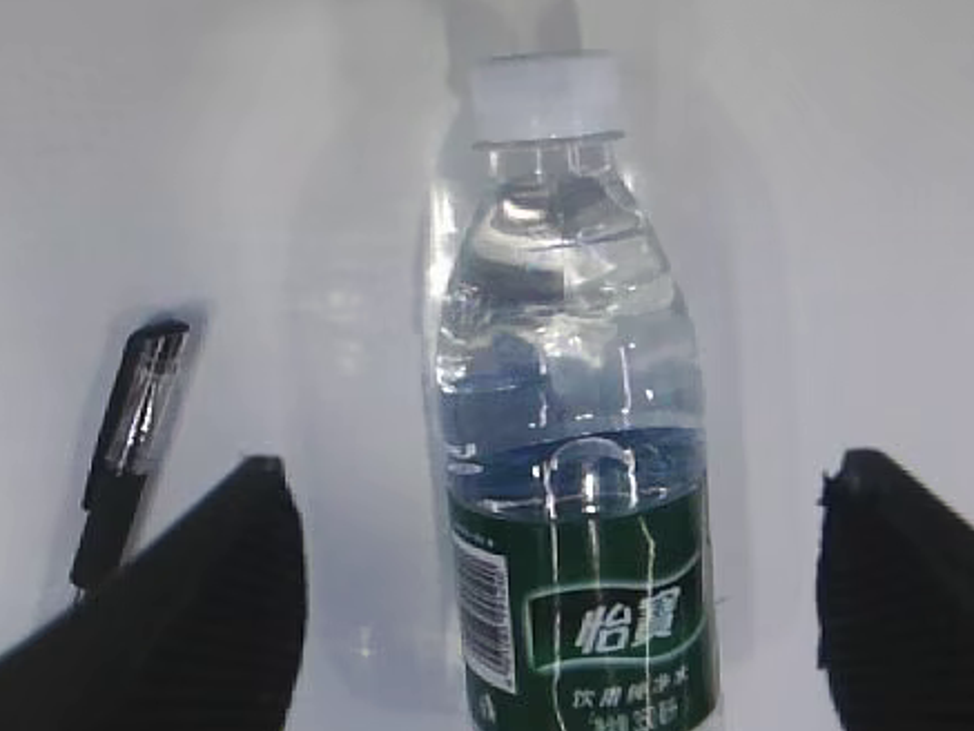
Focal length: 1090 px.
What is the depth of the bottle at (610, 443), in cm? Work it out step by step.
True size: about 5.8 cm
Edge pixels: (443, 453), (704, 438)
Size in pixels = sqrt((704 - 443)^2 + (453 - 438)^2) = 261 px
Distance from the camera = focal length * true size / size in pixels = 1090 * 5.8 / 261 = 24.2 cm
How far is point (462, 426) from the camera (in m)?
0.239
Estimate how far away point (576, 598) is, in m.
0.228
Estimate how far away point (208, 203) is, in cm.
26.2
